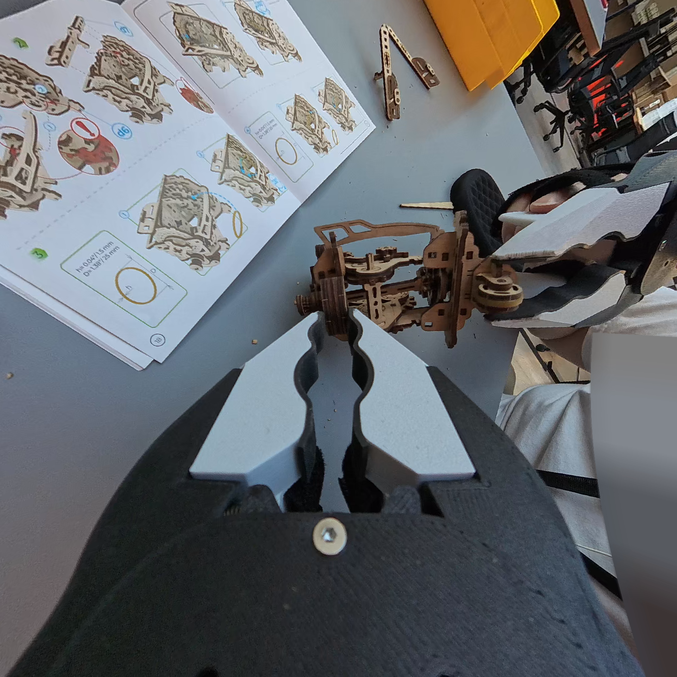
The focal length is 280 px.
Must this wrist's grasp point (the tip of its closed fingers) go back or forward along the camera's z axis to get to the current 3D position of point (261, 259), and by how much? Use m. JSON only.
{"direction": "forward", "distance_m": 0.035}

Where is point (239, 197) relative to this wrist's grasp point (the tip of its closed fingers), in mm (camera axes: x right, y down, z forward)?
(-59, -70, 18)

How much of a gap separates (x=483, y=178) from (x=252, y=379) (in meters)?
0.433

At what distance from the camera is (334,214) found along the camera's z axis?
0.768 ft

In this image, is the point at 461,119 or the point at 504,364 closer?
the point at 504,364

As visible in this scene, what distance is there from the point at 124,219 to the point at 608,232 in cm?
24.2

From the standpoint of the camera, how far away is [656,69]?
14.524 feet

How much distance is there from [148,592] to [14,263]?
0.479 feet

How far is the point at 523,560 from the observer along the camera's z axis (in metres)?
0.050

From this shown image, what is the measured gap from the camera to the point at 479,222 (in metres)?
0.349

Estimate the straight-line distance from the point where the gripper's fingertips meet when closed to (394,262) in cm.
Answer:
4.1

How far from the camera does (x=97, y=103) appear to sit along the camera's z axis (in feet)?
0.454

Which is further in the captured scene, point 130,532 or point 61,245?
point 61,245

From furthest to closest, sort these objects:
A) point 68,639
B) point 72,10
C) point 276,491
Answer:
point 72,10 → point 276,491 → point 68,639

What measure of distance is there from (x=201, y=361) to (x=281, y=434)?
0.103 m

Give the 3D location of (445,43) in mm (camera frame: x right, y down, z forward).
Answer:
(161, -445, 429)

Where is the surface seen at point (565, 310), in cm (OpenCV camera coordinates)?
(12.8, -1.6, 16.0)

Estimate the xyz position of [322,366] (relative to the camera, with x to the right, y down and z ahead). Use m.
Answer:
(-0.011, 0.020, 0.201)

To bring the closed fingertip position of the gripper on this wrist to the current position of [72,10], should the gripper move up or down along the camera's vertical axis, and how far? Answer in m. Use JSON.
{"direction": "up", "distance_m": 0.146}

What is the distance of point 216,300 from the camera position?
0.159 meters

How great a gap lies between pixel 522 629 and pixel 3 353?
7.04 inches

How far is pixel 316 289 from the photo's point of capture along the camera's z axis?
0.159 metres

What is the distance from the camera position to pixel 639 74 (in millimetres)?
4003

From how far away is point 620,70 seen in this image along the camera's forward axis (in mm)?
4333

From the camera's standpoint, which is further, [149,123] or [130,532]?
[149,123]

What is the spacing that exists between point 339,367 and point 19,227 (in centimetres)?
17.6

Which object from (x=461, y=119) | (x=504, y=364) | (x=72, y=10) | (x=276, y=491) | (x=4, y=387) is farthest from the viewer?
(x=461, y=119)
